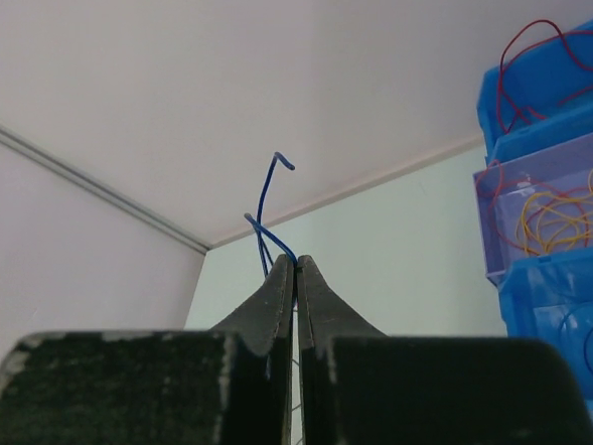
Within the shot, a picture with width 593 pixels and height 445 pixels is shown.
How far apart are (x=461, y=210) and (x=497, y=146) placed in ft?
0.474

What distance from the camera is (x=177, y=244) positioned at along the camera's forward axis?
114.1 centimetres

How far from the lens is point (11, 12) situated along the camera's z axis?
607 millimetres

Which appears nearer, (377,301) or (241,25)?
(241,25)

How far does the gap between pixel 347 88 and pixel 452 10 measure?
0.189 metres

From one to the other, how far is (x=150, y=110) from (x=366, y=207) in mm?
462

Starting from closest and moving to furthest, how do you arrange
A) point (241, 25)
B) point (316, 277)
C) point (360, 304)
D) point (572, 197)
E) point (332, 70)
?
point (316, 277) → point (572, 197) → point (241, 25) → point (332, 70) → point (360, 304)

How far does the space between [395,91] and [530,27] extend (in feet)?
0.657

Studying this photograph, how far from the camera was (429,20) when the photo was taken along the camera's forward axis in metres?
0.535

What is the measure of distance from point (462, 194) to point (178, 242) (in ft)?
2.620

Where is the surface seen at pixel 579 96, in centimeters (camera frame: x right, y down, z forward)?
(41.9, -18.7, 57.1)

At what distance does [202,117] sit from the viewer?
2.454 feet

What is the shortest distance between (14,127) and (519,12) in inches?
38.26

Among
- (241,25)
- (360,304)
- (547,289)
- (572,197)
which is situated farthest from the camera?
(360,304)

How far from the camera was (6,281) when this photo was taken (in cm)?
80.8

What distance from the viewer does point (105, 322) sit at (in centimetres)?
93.1

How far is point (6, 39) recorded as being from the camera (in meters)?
0.652

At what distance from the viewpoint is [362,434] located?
3.0 cm

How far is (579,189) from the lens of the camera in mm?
513

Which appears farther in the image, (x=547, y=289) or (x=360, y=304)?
(x=360, y=304)

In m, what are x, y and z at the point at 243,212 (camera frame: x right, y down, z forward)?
(-0.136, -0.025, 1.010)

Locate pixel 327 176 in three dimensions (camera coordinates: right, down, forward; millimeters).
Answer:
(67, -98, 843)
